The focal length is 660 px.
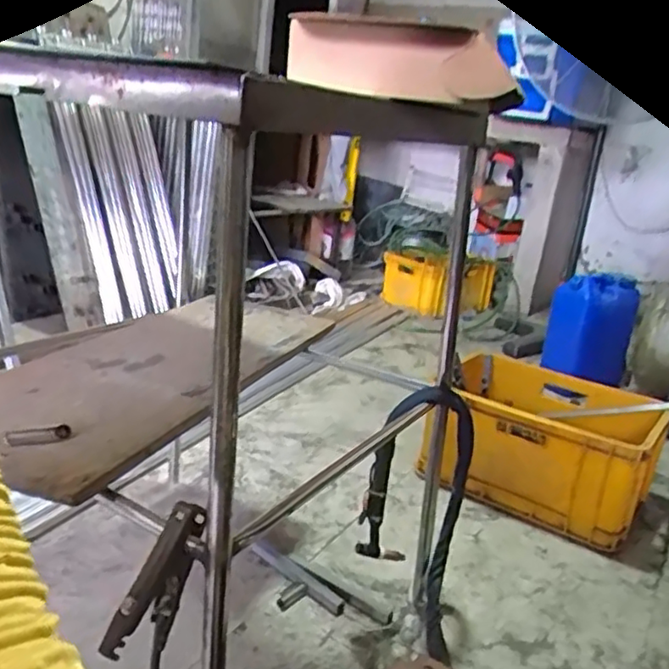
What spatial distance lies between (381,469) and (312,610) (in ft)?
1.060

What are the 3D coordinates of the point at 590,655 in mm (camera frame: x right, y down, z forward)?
(460, 576, 1178)

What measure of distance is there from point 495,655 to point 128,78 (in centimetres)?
107.1

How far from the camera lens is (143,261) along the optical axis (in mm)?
2613

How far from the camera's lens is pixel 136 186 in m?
2.658

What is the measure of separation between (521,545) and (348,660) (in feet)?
1.831

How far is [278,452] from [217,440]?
3.787 feet

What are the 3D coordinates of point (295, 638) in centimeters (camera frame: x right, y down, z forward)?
(-6.7, 52.5, 112.8)

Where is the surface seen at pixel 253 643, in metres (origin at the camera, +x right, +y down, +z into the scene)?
(-0.139, 0.529, 1.118)

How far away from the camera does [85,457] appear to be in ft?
2.426

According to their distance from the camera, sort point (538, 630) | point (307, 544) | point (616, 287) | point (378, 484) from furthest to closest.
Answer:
point (616, 287), point (307, 544), point (538, 630), point (378, 484)

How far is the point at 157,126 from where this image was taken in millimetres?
2731

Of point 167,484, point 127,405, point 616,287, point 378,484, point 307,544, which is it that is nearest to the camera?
point 127,405

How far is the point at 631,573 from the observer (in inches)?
54.42

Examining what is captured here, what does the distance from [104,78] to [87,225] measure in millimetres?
2087

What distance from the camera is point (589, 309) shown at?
2.503 meters

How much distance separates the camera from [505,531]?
153.0cm

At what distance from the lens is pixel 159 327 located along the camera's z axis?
4.134ft

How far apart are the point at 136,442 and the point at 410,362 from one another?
84.21 inches

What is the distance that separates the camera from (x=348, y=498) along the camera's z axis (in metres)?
1.640

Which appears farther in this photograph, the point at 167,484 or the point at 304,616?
the point at 167,484

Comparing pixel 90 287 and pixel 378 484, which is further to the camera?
pixel 90 287

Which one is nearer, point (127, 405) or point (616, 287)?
point (127, 405)
